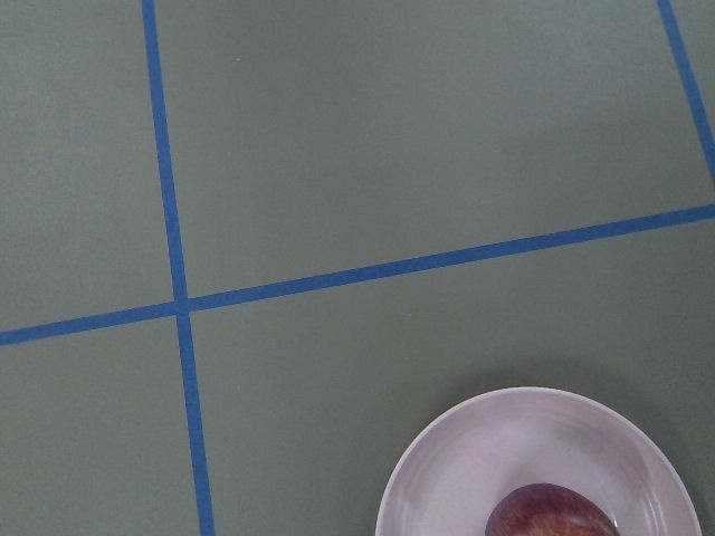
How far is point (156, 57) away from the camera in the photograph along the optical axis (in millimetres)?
415

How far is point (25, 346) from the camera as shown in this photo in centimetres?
38.1

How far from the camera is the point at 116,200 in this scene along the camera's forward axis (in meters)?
0.397

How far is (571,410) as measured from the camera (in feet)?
1.116

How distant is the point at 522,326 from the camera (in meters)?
0.367

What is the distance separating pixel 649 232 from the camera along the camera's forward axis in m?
0.374

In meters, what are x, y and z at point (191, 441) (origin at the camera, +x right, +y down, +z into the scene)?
(-0.117, 0.121, 0.365)

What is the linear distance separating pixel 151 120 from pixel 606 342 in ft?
1.241

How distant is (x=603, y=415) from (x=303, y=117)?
0.300 meters

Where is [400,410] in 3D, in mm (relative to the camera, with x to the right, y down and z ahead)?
(30, 98, 362)

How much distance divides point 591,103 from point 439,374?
234 millimetres

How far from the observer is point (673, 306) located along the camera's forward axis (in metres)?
0.364

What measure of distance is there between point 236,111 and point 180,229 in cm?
10.2

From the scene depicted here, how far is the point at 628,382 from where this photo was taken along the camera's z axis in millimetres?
358

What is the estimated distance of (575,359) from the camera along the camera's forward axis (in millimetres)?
362

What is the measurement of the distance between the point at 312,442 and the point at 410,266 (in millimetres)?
143

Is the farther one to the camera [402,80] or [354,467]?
[402,80]

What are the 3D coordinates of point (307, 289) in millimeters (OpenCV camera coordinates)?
(-36, 14, 379)

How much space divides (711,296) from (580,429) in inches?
5.33

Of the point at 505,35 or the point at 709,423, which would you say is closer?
the point at 709,423

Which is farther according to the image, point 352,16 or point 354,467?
point 352,16
